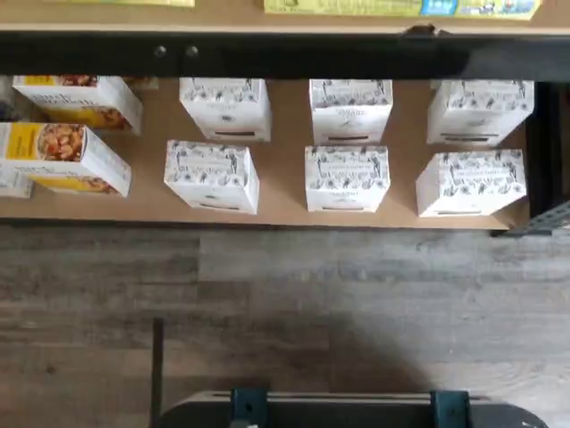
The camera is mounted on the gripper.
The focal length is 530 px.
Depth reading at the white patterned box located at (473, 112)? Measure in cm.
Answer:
80.6 cm.
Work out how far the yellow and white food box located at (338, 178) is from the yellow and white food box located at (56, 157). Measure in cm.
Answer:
41.0 cm.
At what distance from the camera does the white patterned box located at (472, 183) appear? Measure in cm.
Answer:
76.3 cm.
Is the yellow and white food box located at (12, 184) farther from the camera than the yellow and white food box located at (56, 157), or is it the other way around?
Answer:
The yellow and white food box located at (12, 184).
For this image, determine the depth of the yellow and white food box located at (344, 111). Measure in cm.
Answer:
82.0 cm.
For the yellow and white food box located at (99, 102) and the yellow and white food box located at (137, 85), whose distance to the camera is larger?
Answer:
The yellow and white food box located at (137, 85).
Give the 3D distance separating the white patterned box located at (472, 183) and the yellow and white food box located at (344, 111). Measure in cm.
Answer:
21.7 cm.
